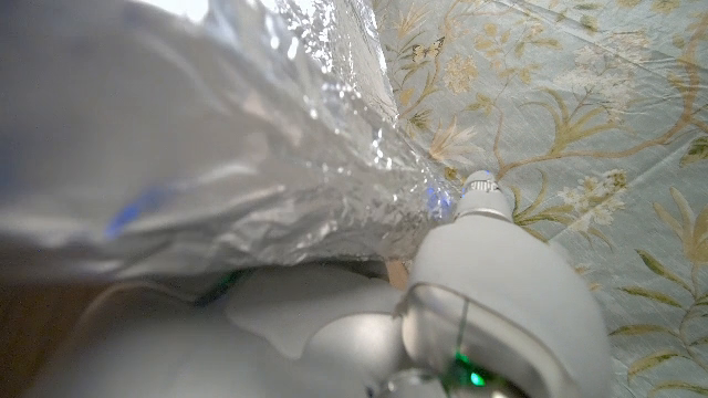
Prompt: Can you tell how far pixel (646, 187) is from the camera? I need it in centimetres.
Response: It's roughly 35.9 cm from the lens.

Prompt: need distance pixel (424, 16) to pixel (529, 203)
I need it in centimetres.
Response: About 51.2 cm.

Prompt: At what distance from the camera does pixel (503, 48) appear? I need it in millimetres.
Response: I'd estimate 506 mm.

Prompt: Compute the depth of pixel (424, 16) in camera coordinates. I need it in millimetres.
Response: About 634 mm from the camera.

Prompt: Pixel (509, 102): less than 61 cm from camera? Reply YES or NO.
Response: YES

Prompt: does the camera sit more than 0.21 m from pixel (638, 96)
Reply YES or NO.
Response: YES

